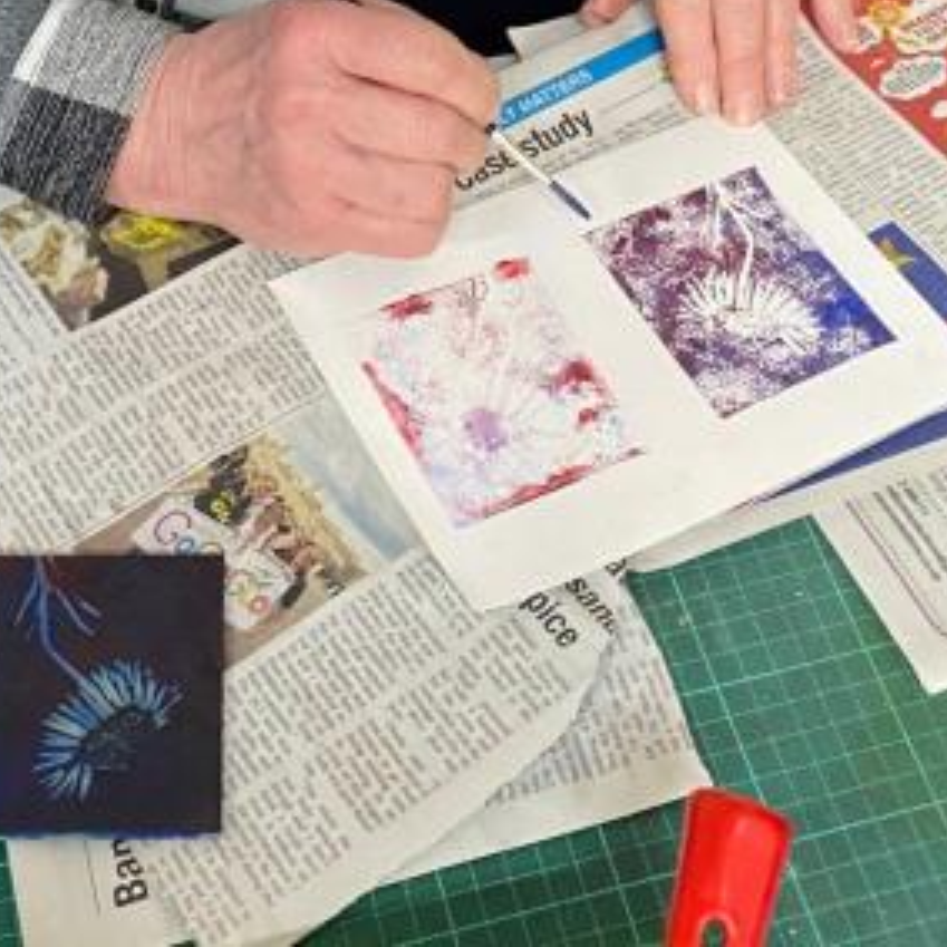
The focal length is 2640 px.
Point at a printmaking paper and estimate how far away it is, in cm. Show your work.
Location: (620, 356)
Endpoints: (346, 409), (915, 296)
Span in the image = sqrt((915 - 346)^2 + (409 - 296)^2) = 580 px
Physical span: about 21.7 cm
Depth = focal length * physical span / span in the image = 2640 * 21.7 / 580 = 98.8 cm
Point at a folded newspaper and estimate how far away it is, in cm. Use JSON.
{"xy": [332, 567], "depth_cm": 95.8}
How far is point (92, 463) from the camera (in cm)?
98.0
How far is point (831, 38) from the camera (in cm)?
108.9
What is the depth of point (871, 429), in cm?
95.9
